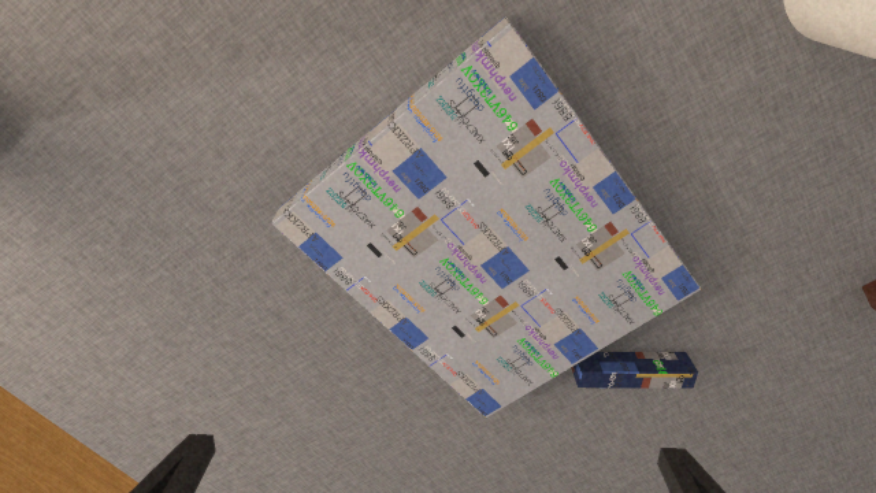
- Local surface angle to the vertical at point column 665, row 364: 1°
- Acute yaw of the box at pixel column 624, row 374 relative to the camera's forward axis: 86°
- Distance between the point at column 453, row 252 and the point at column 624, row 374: 164 mm
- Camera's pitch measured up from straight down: 29°
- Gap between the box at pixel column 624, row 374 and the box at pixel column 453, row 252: 8 mm
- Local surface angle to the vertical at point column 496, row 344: 90°
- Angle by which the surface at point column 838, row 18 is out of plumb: 0°
